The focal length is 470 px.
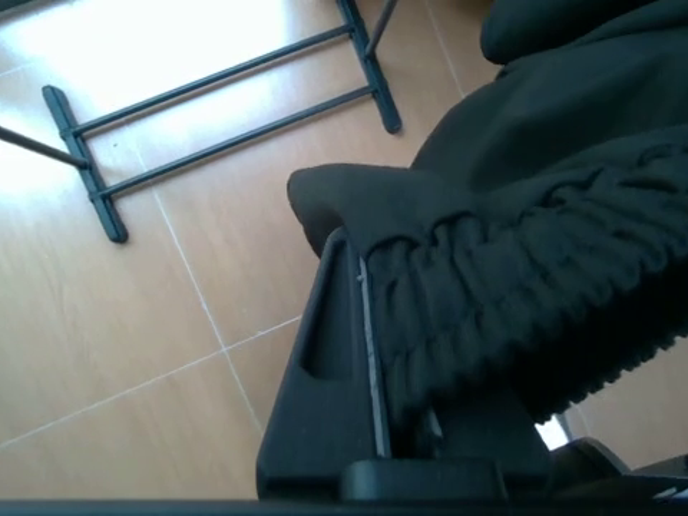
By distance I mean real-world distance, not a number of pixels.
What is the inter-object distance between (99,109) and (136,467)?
910 mm

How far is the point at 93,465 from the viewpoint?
1167 mm

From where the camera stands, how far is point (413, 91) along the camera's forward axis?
123.1 cm

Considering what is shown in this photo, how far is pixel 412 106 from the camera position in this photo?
1.23 metres

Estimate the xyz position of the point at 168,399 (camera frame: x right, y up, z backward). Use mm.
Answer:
(-448, -360, -1187)

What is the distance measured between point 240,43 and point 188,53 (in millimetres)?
132

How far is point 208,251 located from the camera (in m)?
1.19

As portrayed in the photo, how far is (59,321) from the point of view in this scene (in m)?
1.16

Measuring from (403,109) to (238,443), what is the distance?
0.97 meters

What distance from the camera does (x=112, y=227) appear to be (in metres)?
1.14

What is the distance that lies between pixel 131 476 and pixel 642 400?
1397 mm

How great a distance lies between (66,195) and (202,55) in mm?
491

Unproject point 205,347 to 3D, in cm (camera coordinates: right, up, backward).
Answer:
(-35.4, -22.9, -119.5)

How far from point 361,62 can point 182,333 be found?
2.736 feet

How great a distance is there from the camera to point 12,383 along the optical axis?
114.6cm

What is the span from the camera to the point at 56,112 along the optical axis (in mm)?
1123

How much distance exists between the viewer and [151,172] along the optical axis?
3.816ft

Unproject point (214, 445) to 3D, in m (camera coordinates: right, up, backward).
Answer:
(-0.334, -0.482, -1.199)
